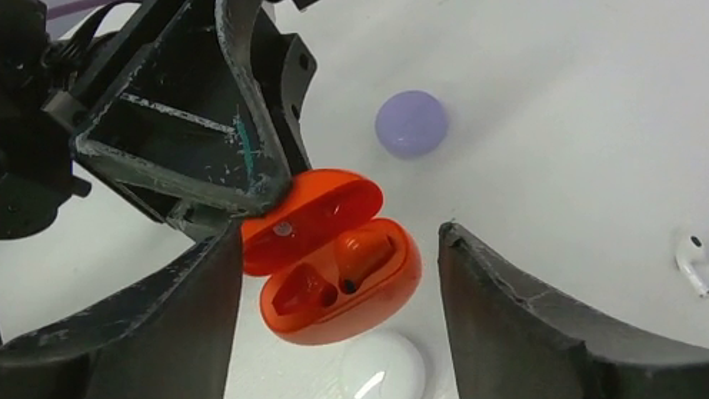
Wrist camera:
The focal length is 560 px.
Q: If y coordinates were measured upward from the bottom edge of the photo, which of the purple disc at (412,122) or the white round disc at (383,372) would have the larger y?
A: the purple disc
Q: To drag the white earbud at (688,250) away from the white round disc at (383,372), should I pull it leftward in the picture?
A: no
Q: From the viewpoint of someone standing in front of the camera but facing away from the lens, on which side, right or left, does the white earbud at (688,250) sit relative to the white round disc at (383,372)?
A: right
